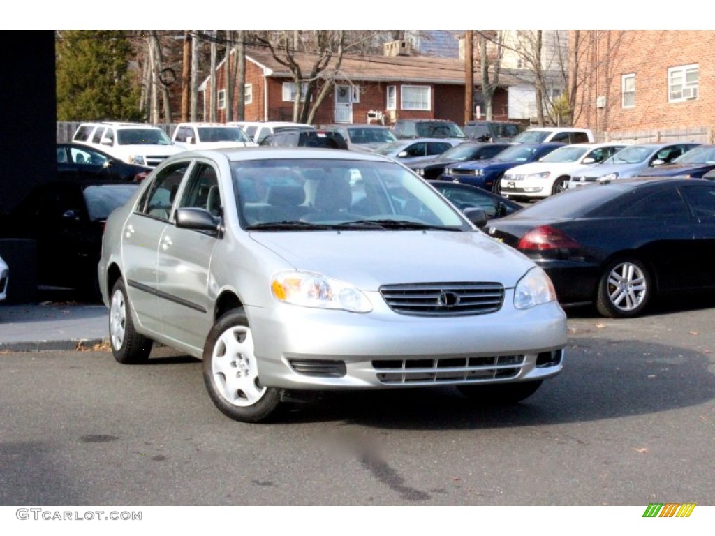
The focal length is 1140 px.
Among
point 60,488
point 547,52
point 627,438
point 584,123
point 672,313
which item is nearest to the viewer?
point 60,488

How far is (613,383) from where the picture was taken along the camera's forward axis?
8383mm

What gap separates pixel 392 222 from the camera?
764 centimetres

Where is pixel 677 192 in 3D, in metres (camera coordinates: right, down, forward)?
(3.54, -0.83, 12.62)

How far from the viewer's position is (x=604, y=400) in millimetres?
7773

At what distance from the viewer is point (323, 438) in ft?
21.8

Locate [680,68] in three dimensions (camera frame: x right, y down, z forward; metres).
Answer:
(11.37, -7.04, 40.16)

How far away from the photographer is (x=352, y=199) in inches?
307

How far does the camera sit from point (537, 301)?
22.9 ft

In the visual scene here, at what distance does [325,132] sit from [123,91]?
68.5ft

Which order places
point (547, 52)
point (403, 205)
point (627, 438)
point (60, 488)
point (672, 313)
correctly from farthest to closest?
point (547, 52), point (672, 313), point (403, 205), point (627, 438), point (60, 488)

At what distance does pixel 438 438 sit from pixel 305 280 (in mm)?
1214

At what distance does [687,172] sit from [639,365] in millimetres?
14346

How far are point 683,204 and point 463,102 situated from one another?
50226mm

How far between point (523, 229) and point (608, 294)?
44.0 inches

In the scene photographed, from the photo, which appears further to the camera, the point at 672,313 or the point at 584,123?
the point at 584,123

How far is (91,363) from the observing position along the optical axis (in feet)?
30.8

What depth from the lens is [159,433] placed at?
22.3ft

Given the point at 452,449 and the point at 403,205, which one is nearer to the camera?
the point at 452,449

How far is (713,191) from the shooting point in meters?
12.9

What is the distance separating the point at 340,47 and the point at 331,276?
40.5 meters

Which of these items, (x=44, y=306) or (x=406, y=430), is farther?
(x=44, y=306)

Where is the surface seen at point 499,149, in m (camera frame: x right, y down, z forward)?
(4.04, -3.39, 32.44)
